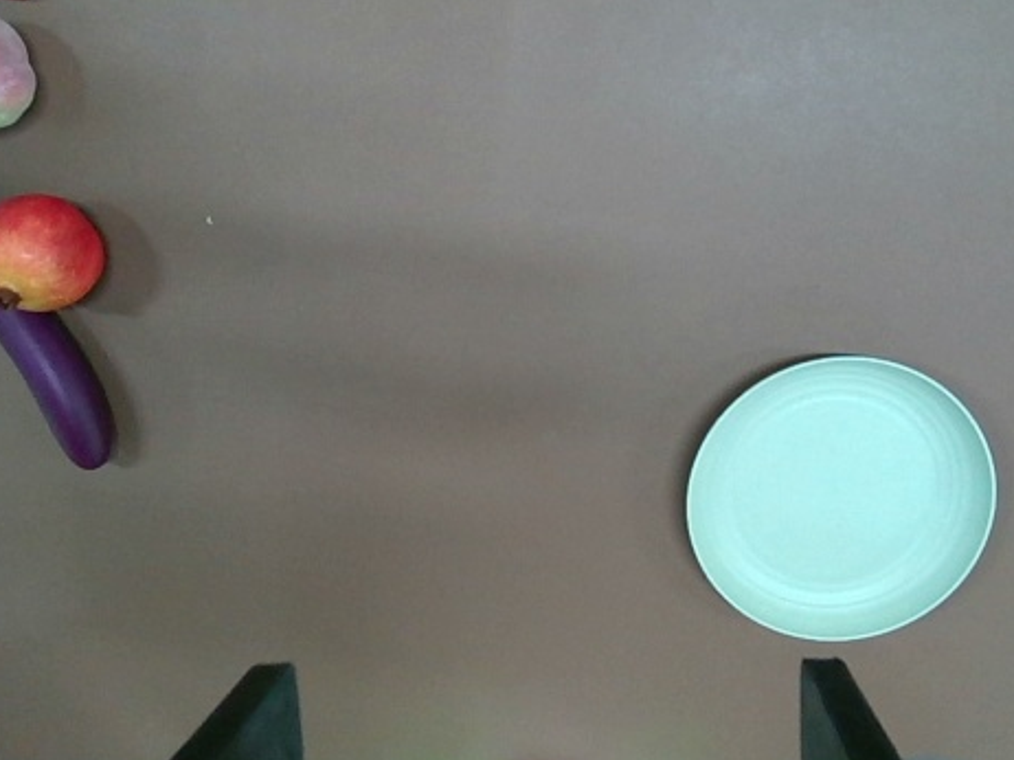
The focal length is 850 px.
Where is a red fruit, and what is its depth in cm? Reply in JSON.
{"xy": [34, 251], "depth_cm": 56.3}
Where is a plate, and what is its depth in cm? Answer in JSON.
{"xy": [843, 482], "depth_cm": 63.4}
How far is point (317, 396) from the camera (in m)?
0.643
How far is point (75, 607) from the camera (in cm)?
70.2
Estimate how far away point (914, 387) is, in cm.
60.8
